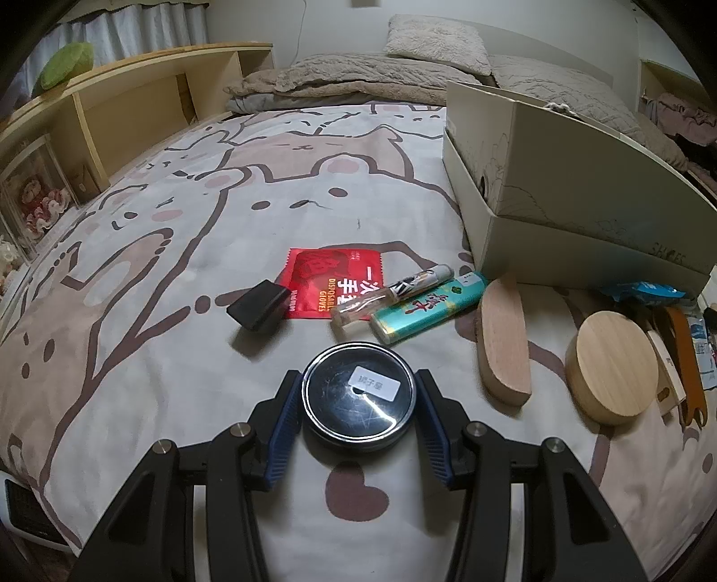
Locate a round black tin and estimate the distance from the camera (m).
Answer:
(357, 399), 0.103 m

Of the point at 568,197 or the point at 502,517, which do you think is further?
the point at 568,197

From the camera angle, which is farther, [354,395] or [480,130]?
[480,130]

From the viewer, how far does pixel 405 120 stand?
49.8 cm

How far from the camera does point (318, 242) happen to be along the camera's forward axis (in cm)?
20.3

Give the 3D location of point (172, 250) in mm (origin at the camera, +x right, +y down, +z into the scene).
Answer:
(-166, -51, 205)

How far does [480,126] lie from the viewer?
0.478 feet

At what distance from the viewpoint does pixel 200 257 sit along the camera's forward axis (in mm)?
196

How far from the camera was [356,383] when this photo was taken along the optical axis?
10.7 centimetres

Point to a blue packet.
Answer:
(648, 291)

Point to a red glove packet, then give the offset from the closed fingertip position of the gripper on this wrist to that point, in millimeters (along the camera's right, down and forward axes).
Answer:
(334, 284), offset (-13, -48, 36)

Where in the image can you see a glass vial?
(392, 297)

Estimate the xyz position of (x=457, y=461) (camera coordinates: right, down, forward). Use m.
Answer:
(0.029, 0.044, 0.066)

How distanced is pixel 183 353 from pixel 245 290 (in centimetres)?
5.8

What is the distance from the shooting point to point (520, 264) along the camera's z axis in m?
0.157

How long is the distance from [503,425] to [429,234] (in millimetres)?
154

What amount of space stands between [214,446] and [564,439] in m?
0.144

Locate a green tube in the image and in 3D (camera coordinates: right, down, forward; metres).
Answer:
(428, 308), at (0.040, 0.001, 0.147)

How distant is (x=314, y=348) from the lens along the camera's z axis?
138 mm

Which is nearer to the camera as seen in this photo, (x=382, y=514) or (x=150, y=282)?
(x=382, y=514)

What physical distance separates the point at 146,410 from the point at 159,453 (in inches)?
2.78

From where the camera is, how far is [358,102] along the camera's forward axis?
65.5 centimetres

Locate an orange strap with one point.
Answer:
[686,354]
